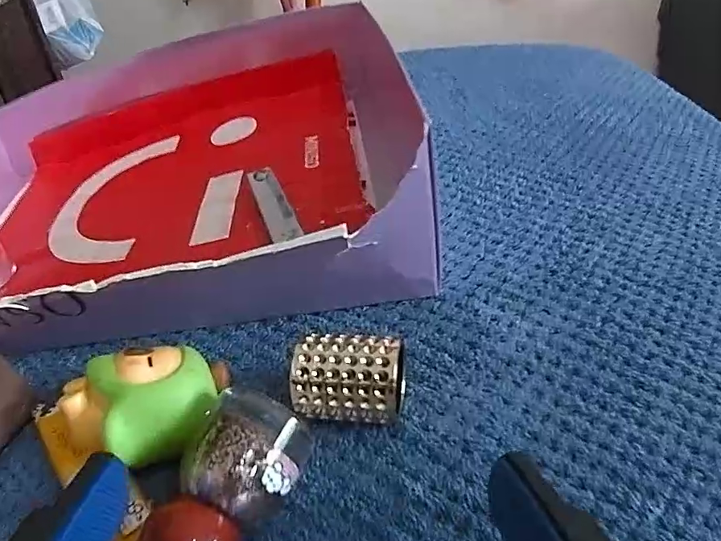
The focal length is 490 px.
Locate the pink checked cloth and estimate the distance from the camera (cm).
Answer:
Not in view
At which pixel can you see the glitter capsule, and how far away, in cm?
Answer:
(x=245, y=456), 11.7 centimetres
Locate the studded gold cylinder with one point.
Answer:
(x=345, y=380)
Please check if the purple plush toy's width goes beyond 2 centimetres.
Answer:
Not in view
Depth estimate for the green toy, please.
Answer:
12.7 centimetres
